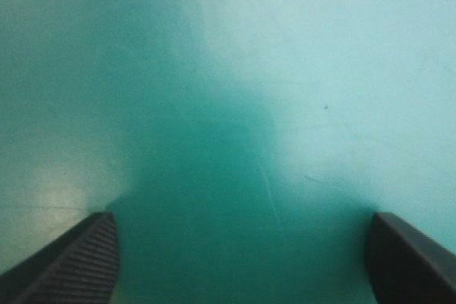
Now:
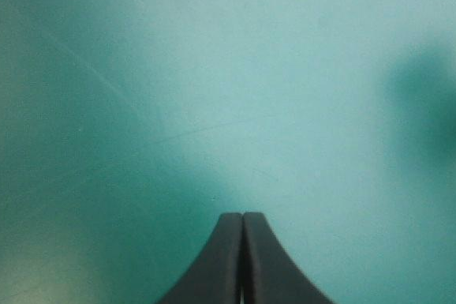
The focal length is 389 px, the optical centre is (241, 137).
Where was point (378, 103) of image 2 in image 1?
out of view
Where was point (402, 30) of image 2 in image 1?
out of view
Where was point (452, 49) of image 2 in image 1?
out of view
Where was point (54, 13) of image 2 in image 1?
out of view
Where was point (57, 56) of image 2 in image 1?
out of view
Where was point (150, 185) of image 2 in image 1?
[186, 51]
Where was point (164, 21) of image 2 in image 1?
out of view
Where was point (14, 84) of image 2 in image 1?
out of view
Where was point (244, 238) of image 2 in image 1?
on the gripper
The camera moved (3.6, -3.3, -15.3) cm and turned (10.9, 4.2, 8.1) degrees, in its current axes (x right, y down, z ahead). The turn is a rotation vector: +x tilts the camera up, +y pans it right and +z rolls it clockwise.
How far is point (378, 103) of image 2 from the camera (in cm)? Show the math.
Same point in image 1: out of view, so can't triangulate
Depth by eye ≈ 28.5 cm
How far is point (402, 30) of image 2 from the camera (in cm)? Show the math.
Same point in image 1: out of view, so can't triangulate
Depth by eye ≈ 29.2 cm
